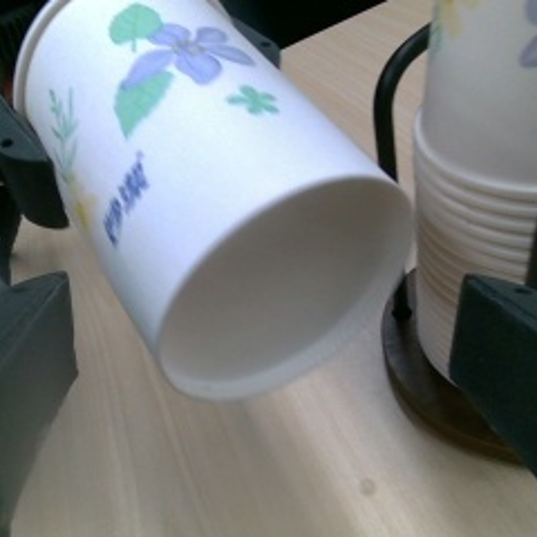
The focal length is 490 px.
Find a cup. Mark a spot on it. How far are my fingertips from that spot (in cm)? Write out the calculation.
Where the fingertips would meet: at (256, 296), depth ≈ 11.2 cm
Cup: at (227, 191), depth ≈ 7.5 cm
Forward = object depth - fingertip depth = 7.5 - 11.2 = -3.7 cm
Right of the fingertips ≈ -0.7 cm
Down from the fingertips ≈ -1.8 cm
Total distance = √(forward² + right² + down²) = √((-3.7)² + (-0.7)² + (-1.8)²) = 4.2 cm
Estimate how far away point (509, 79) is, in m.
0.106
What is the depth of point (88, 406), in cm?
25.4
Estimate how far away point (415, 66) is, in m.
0.390
